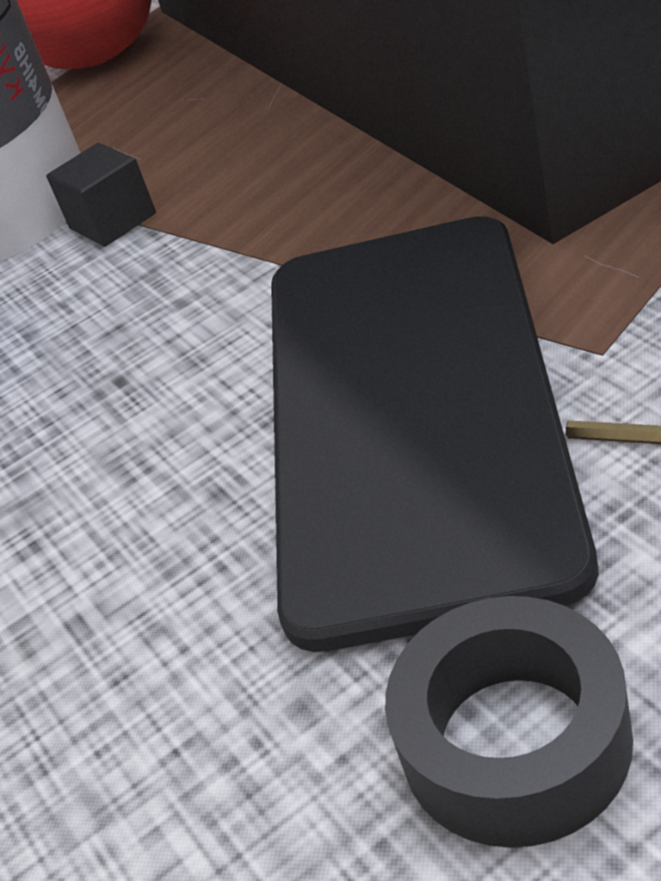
width of the roll of tape	4.8 cm.
deeper object, the roll of tape vs the phone	The phone.
the cube at pixel [101, 194] distance from the phone at pixel [416, 440]	18.0 cm.
the cube depth estimate	45.5 cm.
